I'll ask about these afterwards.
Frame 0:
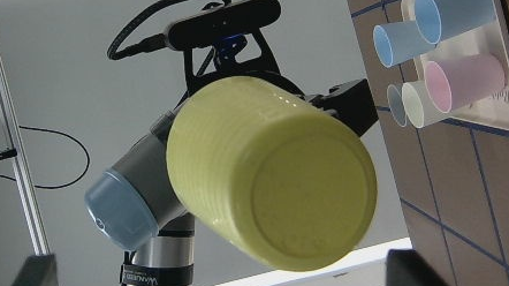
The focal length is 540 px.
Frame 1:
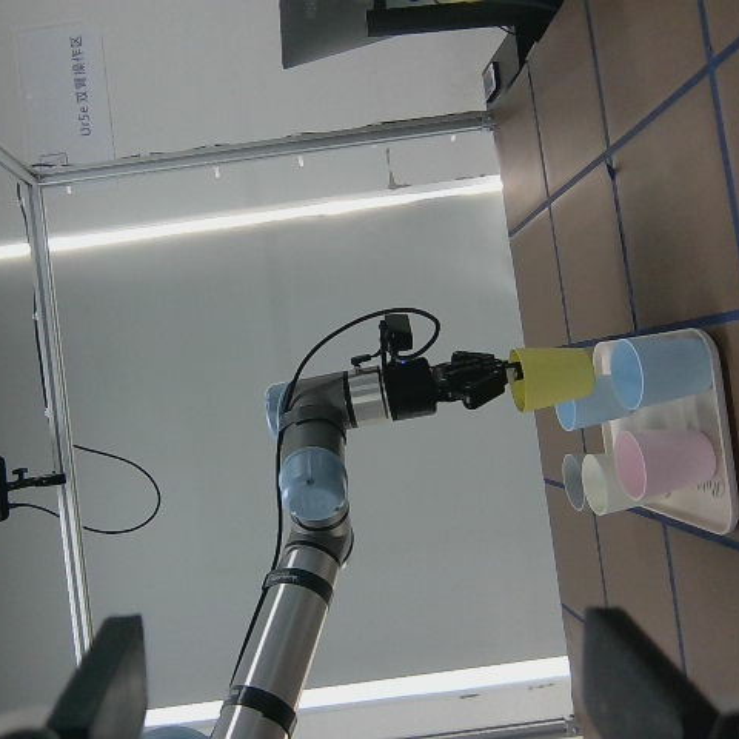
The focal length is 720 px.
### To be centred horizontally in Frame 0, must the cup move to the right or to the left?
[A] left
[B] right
A

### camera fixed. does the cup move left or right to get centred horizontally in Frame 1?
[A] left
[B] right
A

